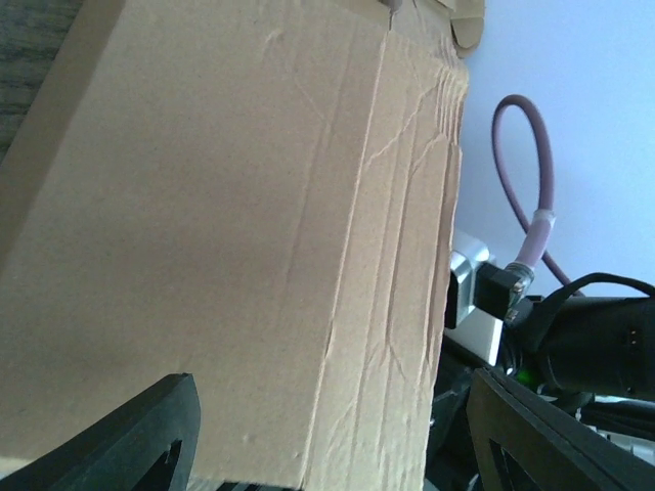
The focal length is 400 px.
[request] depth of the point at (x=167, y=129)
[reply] 0.124 meters
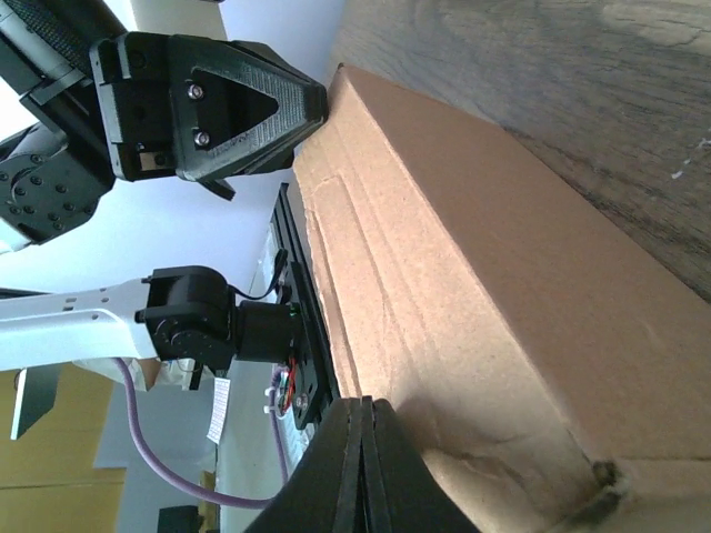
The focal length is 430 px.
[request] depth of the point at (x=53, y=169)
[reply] 0.267 meters
